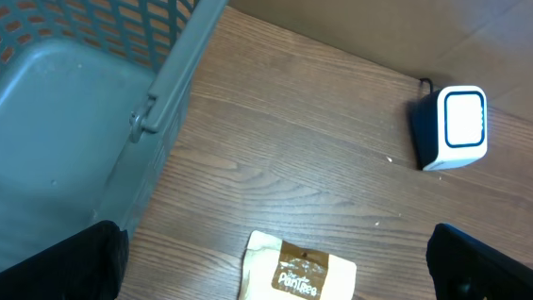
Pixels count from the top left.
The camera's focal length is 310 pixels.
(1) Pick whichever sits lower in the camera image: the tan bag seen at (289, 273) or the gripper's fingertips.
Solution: the tan bag seen at (289, 273)
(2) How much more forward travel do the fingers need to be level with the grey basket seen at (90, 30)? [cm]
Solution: 34.0
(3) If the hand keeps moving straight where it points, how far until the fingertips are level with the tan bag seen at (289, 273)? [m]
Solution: 0.212
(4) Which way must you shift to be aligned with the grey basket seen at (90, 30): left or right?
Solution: left
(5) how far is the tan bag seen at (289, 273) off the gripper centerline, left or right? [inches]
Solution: right 1.0
